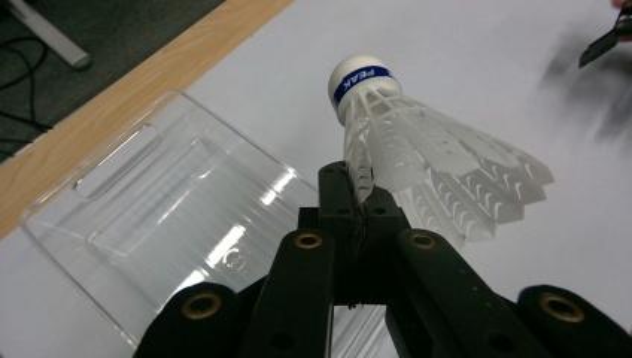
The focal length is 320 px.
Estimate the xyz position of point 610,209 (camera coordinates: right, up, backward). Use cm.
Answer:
(30.3, -3.1, -33.1)

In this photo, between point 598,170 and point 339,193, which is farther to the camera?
point 598,170

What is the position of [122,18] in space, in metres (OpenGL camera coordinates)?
(-0.798, 0.663, -1.324)

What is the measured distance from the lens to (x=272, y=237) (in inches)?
12.24

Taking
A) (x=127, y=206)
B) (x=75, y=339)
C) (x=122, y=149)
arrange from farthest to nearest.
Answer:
(x=122, y=149) > (x=127, y=206) > (x=75, y=339)

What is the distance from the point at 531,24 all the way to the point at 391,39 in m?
0.202

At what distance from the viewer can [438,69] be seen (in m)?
0.405

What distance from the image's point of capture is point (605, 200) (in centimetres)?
33.5

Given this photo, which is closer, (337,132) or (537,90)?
(337,132)

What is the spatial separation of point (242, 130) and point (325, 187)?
282mm

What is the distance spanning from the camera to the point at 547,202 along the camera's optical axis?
1.089ft

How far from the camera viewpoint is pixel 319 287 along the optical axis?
0.060m

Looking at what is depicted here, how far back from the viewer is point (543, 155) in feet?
1.167

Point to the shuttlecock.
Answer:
[416,160]

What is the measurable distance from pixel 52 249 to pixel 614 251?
0.538 meters

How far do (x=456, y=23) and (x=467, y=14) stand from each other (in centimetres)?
2.6

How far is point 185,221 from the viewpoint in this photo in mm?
315

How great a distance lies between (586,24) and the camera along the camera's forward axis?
17.59 inches
